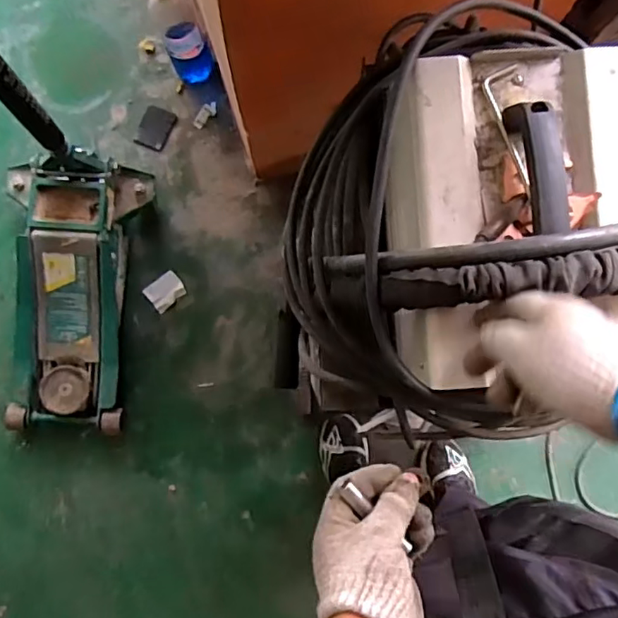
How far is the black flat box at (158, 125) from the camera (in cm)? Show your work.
Endpoints: (164, 108), (147, 148)
True size ≈ 10.4 cm
Size in pixels = √((164 - 147)² + (148 - 108)²) = 43 px
Focal length ≈ 560 px
Depth = focal length · true size / size in pixels = 560 · 10.4 / 43 = 135.4 cm
